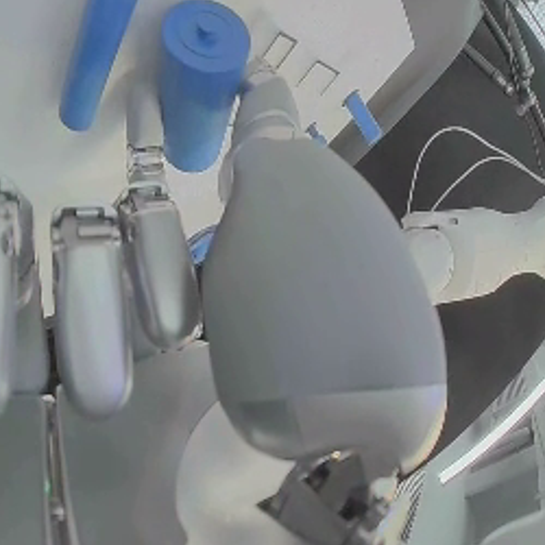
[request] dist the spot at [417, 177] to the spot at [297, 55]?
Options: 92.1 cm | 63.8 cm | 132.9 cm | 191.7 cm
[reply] 63.8 cm
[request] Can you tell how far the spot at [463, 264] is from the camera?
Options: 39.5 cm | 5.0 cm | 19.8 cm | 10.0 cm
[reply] 39.5 cm
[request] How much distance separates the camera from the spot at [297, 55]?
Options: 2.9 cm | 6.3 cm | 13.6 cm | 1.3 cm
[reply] 13.6 cm
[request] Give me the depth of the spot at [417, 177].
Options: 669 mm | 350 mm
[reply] 669 mm
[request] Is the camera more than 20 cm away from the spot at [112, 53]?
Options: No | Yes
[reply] No
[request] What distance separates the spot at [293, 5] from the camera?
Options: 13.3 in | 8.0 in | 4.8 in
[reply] 4.8 in
